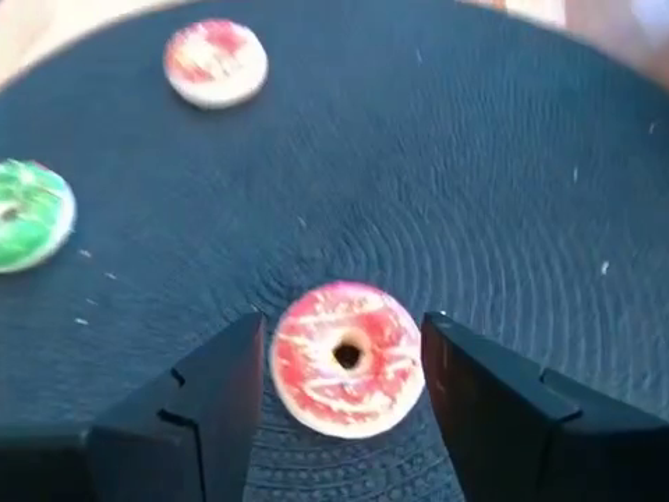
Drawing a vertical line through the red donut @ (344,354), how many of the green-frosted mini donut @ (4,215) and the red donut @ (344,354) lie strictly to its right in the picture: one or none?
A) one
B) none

B

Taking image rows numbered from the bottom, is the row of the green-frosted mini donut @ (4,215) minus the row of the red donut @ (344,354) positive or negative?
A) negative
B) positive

B

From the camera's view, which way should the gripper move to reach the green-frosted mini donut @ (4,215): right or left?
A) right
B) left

B

